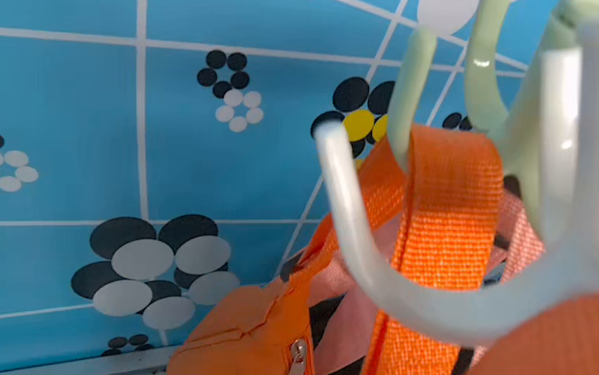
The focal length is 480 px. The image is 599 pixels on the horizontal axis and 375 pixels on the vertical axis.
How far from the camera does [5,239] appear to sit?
1.307 ft

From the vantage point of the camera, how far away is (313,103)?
0.409 m

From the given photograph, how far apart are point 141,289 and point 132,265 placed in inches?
1.47

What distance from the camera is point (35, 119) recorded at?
0.343m

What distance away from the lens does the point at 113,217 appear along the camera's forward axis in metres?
0.422

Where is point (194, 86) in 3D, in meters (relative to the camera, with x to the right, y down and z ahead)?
(-0.075, -0.067, 0.367)

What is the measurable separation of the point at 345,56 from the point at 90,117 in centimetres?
19.4

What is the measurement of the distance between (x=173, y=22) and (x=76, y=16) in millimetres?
57

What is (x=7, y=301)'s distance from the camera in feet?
1.454

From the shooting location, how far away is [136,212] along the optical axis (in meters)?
0.425

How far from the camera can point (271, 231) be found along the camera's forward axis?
0.499 metres

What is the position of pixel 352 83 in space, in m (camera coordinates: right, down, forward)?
(0.046, -0.079, 0.409)

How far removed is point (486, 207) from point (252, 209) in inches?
14.29

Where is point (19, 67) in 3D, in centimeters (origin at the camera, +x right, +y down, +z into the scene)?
(-17.2, -6.8, 31.8)

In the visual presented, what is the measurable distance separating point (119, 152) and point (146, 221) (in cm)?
7.7

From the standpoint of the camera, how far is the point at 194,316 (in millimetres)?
552

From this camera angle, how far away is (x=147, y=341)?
550 mm
